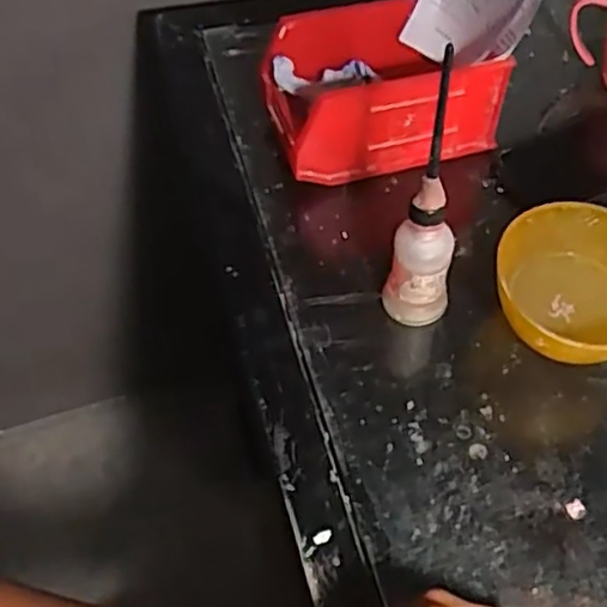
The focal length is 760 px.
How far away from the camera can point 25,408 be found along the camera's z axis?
1.25 m

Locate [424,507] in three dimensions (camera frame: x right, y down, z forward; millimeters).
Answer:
(72, 117, 439)

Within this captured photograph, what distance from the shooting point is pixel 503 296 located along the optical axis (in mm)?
446

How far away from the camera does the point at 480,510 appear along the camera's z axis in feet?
1.42

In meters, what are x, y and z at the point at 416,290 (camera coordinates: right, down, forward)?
(0.074, -0.009, 0.478)

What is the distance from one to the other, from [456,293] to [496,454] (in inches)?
4.69

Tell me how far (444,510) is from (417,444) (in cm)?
4.3

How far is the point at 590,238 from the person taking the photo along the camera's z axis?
0.48 meters

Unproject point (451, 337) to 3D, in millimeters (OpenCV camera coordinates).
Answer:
(101, 22, 500)

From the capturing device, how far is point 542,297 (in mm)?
490

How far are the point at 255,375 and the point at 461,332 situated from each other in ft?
0.45

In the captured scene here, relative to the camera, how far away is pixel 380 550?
1.401 feet

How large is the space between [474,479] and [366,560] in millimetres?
78

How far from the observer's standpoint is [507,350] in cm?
49.3

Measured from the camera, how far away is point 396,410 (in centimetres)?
47.3

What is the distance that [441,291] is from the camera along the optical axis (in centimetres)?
48.6
